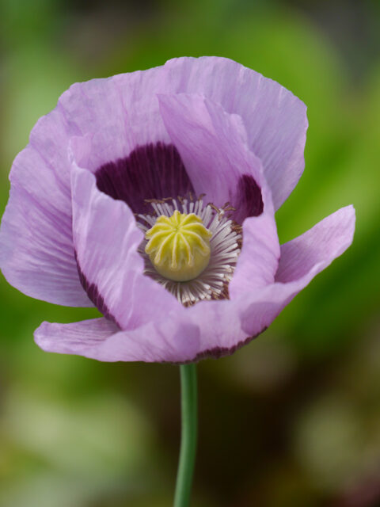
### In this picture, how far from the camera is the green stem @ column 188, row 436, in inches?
13 in

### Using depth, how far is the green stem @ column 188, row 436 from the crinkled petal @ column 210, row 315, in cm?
5 cm

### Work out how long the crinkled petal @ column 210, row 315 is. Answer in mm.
87 mm

